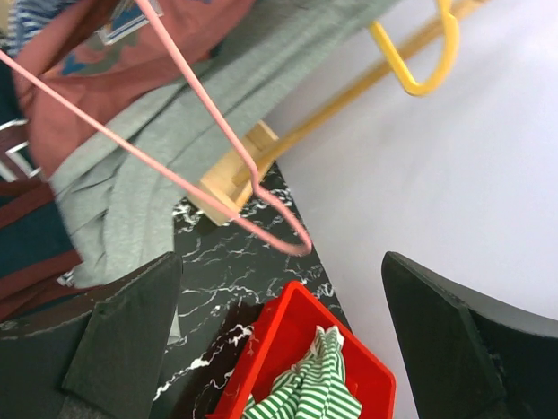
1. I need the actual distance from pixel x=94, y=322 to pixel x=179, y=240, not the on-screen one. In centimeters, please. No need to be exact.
47 cm.
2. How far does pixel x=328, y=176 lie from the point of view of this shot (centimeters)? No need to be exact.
70 cm.
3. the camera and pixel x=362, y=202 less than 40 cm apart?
No.
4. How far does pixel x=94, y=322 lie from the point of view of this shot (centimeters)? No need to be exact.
8 cm.
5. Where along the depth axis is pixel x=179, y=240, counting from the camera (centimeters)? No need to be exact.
54 cm.
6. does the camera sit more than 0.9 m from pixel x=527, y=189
No.
